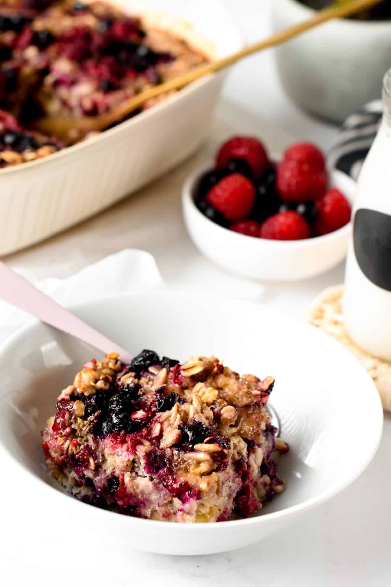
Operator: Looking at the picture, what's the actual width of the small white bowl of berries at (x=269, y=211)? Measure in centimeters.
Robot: Something like 8 centimeters.
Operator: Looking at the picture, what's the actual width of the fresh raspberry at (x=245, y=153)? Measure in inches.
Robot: Just about 1 inch.
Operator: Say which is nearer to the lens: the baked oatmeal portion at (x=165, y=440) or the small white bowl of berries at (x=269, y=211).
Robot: The baked oatmeal portion, I think.
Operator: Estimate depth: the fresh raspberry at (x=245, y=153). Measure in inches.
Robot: The camera is 23 inches from the fresh raspberry at (x=245, y=153).
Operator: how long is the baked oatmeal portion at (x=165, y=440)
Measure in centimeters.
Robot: About 9 centimeters, I think.
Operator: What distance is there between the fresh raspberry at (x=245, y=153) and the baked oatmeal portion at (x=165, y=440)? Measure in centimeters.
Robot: About 22 centimeters apart.
